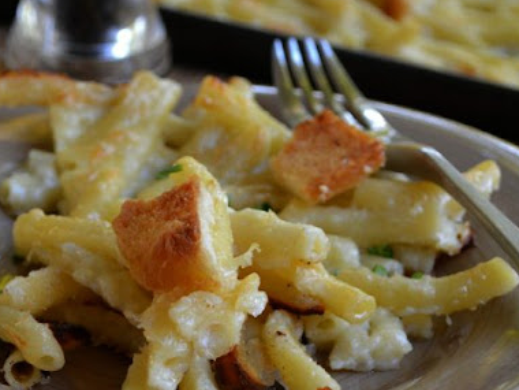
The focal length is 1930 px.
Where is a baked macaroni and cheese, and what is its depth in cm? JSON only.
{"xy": [216, 248], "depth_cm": 52.3}
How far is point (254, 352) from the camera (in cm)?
53.6
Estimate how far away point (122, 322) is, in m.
0.55
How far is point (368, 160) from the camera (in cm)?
59.3
